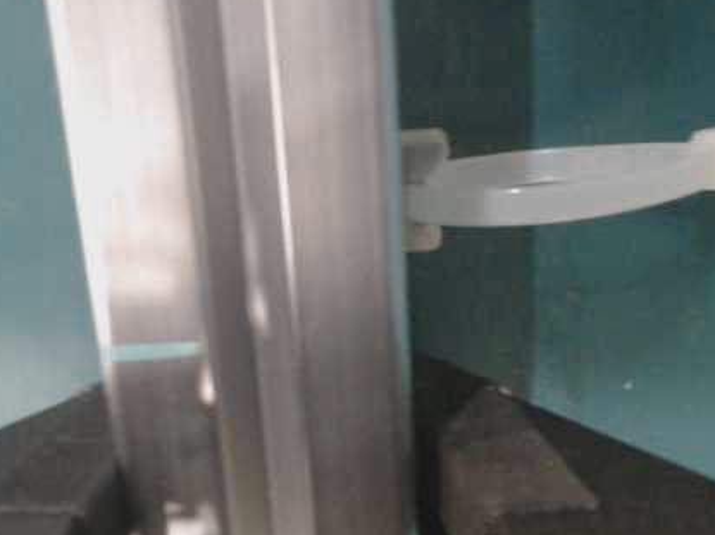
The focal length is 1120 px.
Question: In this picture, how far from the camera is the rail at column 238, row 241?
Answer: Around 111 mm.

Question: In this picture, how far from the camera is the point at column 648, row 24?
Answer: Around 151 mm.

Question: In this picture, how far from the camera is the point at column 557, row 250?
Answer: Around 162 mm.

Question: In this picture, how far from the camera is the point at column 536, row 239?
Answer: Around 161 mm.

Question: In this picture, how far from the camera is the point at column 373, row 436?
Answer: Around 116 mm.

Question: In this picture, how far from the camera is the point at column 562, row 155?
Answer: Around 151 mm.

